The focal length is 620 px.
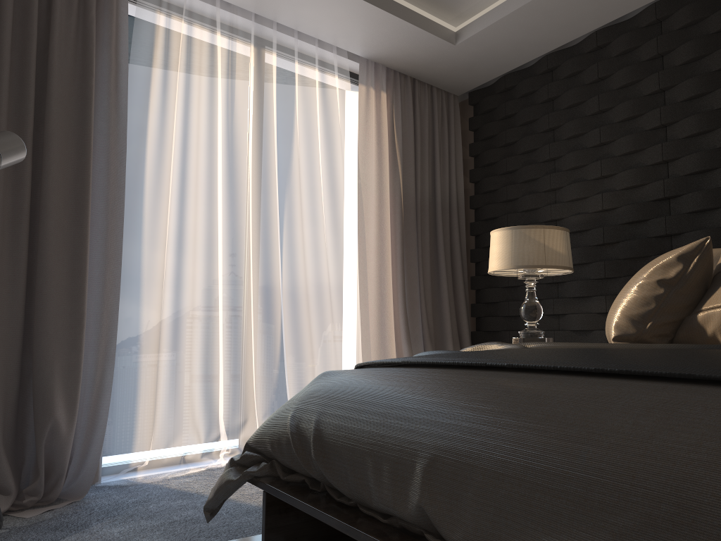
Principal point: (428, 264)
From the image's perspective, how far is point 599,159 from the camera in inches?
146

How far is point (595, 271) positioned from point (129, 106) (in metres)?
2.64

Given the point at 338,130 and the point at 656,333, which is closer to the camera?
the point at 656,333

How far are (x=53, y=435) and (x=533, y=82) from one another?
3351 mm

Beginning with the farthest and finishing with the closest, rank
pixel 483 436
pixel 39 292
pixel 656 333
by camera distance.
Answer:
pixel 39 292 → pixel 656 333 → pixel 483 436

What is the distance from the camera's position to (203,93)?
332 cm

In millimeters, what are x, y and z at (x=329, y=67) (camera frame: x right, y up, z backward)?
(-628, 1246, -3919)

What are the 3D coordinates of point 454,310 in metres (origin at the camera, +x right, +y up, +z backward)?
(0.18, -0.33, -4.42)

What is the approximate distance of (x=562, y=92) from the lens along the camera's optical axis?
3944 millimetres

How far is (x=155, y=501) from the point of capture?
2541 mm

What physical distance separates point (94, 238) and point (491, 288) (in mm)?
2497

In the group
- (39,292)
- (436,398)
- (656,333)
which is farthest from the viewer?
(39,292)

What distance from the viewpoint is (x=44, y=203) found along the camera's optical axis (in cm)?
261

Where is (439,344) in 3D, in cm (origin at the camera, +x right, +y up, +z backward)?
(8, -56, -432)

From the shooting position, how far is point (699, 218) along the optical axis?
124 inches

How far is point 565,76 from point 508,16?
1.90ft

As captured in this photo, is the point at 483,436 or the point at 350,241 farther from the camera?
the point at 350,241

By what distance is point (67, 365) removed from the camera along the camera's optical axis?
2576 mm

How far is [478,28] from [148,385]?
2.72 meters

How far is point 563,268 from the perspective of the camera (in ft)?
10.5

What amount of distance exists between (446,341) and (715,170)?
2014 mm

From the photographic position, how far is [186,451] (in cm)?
312
